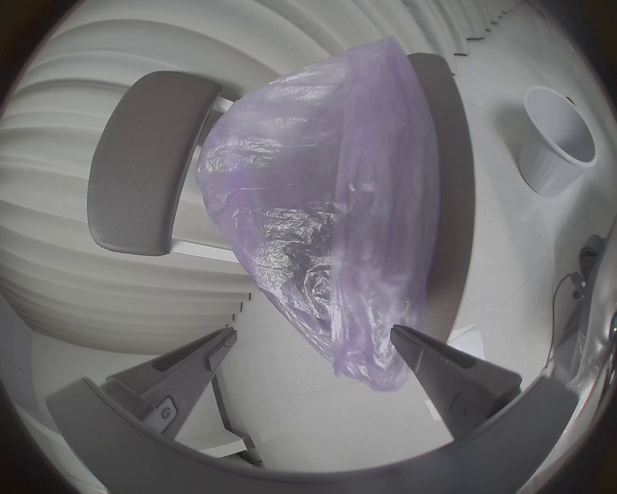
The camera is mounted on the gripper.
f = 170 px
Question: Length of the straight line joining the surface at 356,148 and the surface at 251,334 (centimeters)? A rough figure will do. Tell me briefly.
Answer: The estimated distance from the surface at 251,334 to the surface at 356,148 is 135 centimeters.

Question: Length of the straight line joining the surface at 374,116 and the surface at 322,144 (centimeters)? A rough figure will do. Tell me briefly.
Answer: The estimated distance from the surface at 322,144 to the surface at 374,116 is 6 centimeters.

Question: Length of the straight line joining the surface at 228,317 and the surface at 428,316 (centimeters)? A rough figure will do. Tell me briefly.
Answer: The estimated distance from the surface at 428,316 to the surface at 228,317 is 158 centimeters.

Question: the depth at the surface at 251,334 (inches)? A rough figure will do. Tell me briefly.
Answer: The distance between the lens and the surface at 251,334 is 45 inches.

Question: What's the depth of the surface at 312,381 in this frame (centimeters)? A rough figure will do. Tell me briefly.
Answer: The estimated depth of the surface at 312,381 from the camera is 68 centimeters.

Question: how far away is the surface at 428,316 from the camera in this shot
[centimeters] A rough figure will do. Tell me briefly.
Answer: In this image, the depth of the surface at 428,316 is roughly 11 centimeters.

